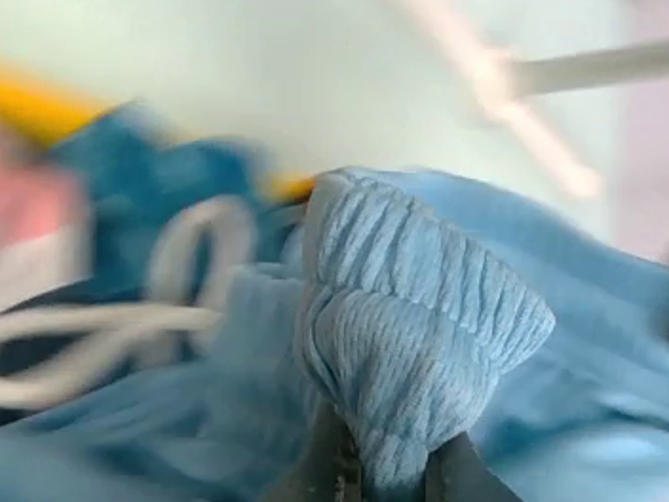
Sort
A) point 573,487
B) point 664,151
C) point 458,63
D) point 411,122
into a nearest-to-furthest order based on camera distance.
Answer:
point 573,487 → point 411,122 → point 458,63 → point 664,151

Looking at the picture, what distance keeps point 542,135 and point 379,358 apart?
1.841 ft

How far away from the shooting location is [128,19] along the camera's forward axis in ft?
1.14

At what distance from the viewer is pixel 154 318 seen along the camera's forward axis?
9.45 inches

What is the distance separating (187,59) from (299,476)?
30.2 cm

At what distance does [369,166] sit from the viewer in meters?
0.47

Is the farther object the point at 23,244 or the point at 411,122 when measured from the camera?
the point at 411,122

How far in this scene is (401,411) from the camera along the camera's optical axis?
0.330 ft

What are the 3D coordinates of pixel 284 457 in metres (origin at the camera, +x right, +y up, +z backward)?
(-0.011, -0.045, -0.159)

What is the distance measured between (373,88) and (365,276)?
1.266ft

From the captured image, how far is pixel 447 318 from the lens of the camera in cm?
10.7

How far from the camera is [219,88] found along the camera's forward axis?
383 millimetres

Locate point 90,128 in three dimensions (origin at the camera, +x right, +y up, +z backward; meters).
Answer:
(-0.079, 0.039, -0.254)

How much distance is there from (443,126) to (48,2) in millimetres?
292

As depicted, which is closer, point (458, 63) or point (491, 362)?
point (491, 362)

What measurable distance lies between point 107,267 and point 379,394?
0.16 m

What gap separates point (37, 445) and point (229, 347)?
0.07 meters

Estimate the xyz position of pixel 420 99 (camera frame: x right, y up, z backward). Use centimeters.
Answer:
(6.0, 10.2, -51.8)

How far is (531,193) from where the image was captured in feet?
2.11

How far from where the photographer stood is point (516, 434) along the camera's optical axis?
0.723 ft

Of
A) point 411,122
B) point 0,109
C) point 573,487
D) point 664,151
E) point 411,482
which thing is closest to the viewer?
point 411,482

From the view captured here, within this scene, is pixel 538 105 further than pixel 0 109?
Yes

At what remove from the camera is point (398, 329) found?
10.3cm
